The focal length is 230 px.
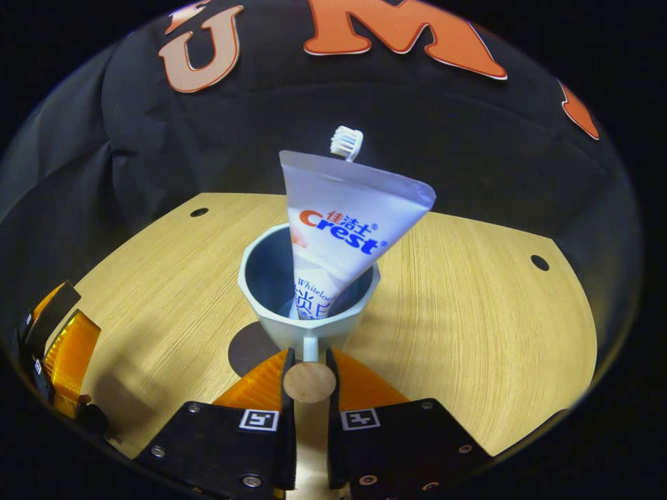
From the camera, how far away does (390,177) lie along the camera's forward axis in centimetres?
7.0

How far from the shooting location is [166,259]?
32.7 centimetres

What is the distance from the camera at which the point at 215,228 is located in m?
0.41

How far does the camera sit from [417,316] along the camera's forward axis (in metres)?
0.24

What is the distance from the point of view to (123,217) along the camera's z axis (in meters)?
0.52

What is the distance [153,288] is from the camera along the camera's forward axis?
267 mm

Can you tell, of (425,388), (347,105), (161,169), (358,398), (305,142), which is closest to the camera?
(358,398)

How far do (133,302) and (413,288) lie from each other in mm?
429

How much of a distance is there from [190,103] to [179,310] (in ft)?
1.76

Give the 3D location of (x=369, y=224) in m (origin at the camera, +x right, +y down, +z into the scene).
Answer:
(0.013, -0.011, 0.080)

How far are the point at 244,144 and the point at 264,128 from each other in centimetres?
7.4

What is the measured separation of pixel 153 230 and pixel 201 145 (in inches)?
11.17

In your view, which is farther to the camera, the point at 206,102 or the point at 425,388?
the point at 206,102

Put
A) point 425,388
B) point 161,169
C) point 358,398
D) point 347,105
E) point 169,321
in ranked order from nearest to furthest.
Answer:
1. point 358,398
2. point 425,388
3. point 169,321
4. point 347,105
5. point 161,169

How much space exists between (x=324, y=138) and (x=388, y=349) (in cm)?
43.3

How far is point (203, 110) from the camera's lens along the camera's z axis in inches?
14.26

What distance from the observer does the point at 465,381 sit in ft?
0.55

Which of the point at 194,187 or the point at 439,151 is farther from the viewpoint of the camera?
the point at 194,187

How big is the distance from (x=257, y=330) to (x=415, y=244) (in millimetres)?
285

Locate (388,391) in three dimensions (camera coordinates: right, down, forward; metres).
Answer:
(0.026, 0.069, 0.077)

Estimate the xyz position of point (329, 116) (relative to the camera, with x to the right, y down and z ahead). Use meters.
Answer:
(0.002, -0.294, 0.360)

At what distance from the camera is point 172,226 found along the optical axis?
0.43m

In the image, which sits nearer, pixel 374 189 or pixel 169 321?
pixel 374 189
